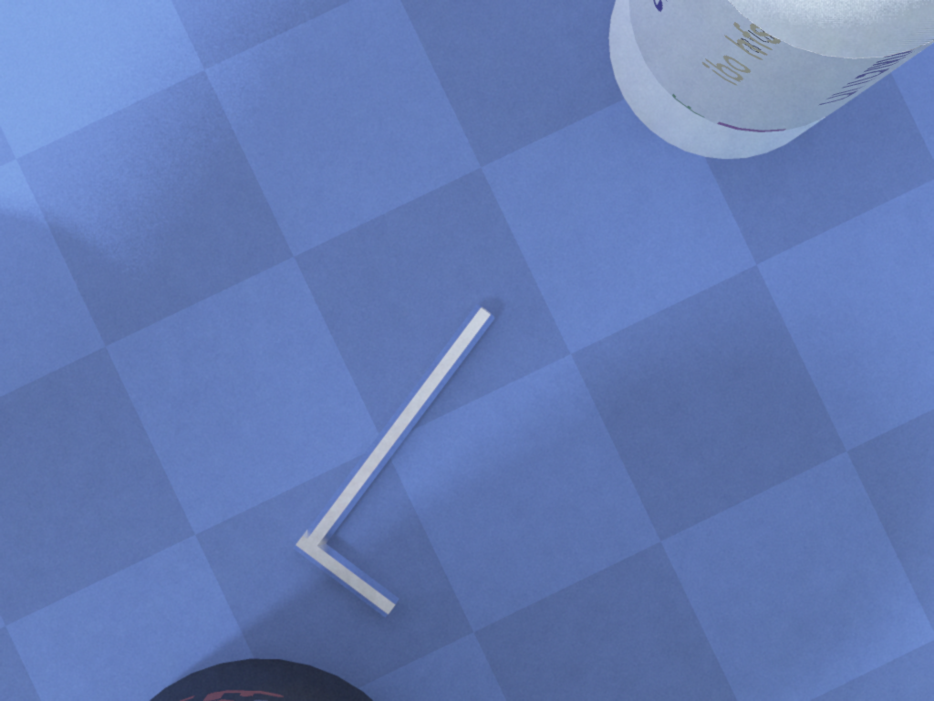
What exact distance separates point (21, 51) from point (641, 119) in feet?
0.512

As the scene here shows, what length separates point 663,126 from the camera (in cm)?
35.7

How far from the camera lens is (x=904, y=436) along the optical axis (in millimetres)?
368

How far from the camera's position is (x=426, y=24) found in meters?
0.368

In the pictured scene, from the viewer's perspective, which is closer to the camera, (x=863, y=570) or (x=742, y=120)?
(x=742, y=120)

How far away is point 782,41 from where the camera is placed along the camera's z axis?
25.4 centimetres

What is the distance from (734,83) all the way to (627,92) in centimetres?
7.3

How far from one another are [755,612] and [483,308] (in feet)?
0.335

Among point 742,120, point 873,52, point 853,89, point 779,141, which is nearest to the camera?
point 873,52

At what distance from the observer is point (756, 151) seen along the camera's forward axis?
0.359 metres

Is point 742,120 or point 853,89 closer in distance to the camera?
point 853,89

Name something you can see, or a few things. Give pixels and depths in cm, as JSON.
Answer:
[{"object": "hex key", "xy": [377, 462], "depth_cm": 36.1}]

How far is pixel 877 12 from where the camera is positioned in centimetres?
22.8

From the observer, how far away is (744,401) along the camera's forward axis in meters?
0.368

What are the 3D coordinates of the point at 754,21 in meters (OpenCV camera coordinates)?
(0.050, -0.057, 0.253)

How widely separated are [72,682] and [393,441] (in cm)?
10.0

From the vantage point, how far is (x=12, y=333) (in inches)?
14.37

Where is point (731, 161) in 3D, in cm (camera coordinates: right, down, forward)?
(6.7, -4.8, 36.9)
